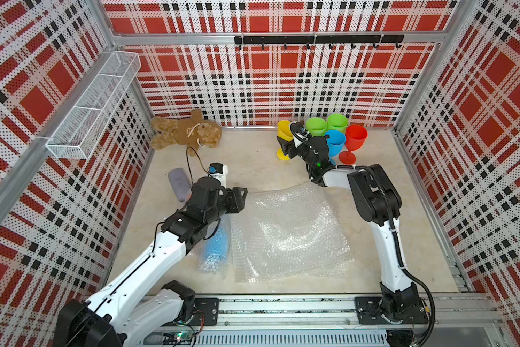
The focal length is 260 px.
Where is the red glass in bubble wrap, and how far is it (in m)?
(355, 137), 0.980 m
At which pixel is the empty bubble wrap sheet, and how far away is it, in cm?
(294, 232), 86.9 cm
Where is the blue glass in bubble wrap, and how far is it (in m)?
(215, 249), 0.787 m
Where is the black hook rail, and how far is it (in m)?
(330, 39), 0.898 m
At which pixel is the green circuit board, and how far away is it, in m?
(180, 337), 0.708 m
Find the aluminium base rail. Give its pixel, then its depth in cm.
(229, 320), 74.3 cm
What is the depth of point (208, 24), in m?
0.89
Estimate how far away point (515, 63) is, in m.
0.68
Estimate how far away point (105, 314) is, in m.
0.41
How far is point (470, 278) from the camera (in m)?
0.85
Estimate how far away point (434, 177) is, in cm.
102.2
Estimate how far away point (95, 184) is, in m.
0.84
